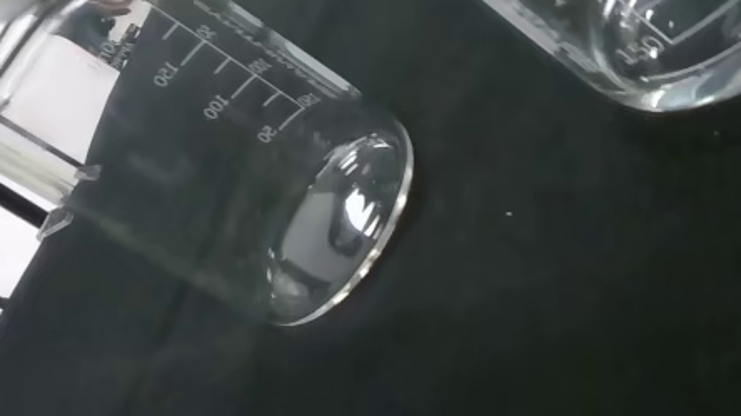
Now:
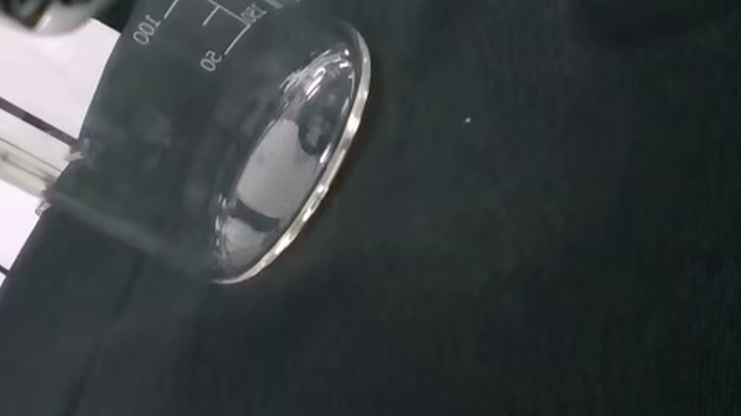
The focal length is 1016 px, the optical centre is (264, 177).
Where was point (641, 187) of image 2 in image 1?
[670, 285]
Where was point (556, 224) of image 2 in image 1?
[600, 306]
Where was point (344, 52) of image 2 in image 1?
[385, 135]
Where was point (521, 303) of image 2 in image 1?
[574, 365]
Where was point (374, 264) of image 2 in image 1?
[435, 322]
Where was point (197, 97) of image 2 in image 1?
[256, 163]
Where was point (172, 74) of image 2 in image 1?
[236, 143]
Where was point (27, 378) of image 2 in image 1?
[56, 396]
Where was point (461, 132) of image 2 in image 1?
[509, 220]
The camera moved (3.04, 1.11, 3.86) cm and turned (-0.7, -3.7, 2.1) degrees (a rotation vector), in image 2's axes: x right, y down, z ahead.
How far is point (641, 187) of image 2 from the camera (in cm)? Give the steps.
In image 1: (670, 285)
Lens distortion: small
With the camera's turn undone = (670, 285) rotated by (0.7, 3.7, -2.1) degrees = (751, 259)
Shift in x = 751 - 641 = 110 px
Pixels from centre = 751 - 264 = 487 px
Depth = (focal length * move right - pixels from centre * move ahead) / shift = (1016 * 3.04 - 487 * 3.86) / 110 = (3088.64 - 1879.82) / 110 = 1208.82 / 110 = 11.0 cm
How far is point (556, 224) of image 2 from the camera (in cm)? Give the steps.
In image 1: (600, 306)
Lens distortion: small
With the camera's turn undone = (600, 306) rotated by (0.7, 3.7, -2.1) degrees = (678, 282)
Shift in x = 678 - 556 = 122 px
Pixels from centre = 678 - 264 = 414 px
Depth = (focal length * move right - pixels from centre * move ahead) / shift = (1016 * 3.04 - 414 * 3.86) / 122 = (3088.64 - 1598.04) / 122 = 1490.6 / 122 = 12.2 cm
